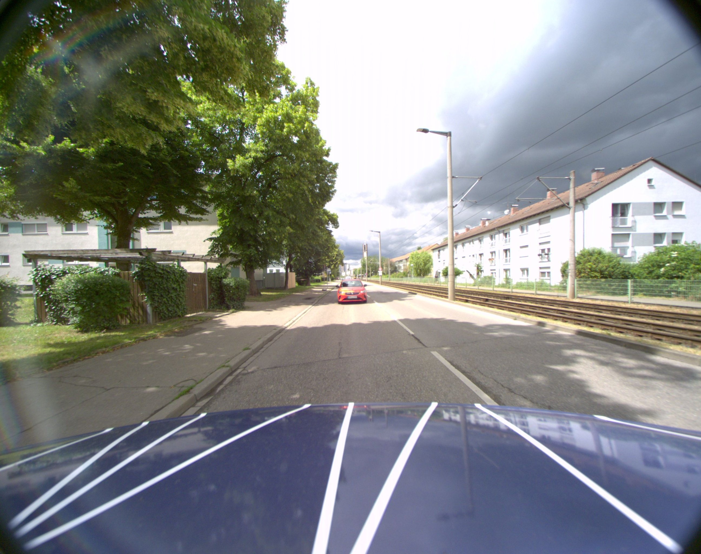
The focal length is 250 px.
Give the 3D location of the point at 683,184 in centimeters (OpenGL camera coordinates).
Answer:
(2977, 852, -2208)

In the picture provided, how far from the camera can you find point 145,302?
24.6ft

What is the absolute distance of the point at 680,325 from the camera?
7628mm

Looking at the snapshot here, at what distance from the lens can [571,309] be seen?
11235 millimetres

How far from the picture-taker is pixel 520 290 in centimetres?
2209

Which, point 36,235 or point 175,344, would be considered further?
point 36,235

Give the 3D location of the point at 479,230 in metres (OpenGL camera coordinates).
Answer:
(23.87, 9.28, -45.98)

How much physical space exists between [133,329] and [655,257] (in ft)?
85.5

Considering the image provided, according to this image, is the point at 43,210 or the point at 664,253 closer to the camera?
the point at 43,210

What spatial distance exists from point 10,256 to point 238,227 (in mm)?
23585

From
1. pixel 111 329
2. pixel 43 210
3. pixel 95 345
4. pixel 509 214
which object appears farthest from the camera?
pixel 509 214

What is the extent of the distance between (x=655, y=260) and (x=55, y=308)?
27.4 m

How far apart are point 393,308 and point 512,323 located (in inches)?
230

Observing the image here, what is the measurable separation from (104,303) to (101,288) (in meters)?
0.40

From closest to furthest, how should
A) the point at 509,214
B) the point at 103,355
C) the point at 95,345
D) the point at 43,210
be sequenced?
the point at 103,355 < the point at 95,345 < the point at 43,210 < the point at 509,214

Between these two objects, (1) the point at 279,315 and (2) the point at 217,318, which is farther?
(1) the point at 279,315

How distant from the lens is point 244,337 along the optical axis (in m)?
6.83

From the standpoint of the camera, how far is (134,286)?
294 inches

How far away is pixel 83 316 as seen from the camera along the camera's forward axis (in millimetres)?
6200

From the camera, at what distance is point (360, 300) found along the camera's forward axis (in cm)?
1495

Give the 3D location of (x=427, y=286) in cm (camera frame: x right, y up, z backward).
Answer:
(1102, -99, -3567)

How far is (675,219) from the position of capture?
22.1 m

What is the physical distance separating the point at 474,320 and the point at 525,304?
278 inches
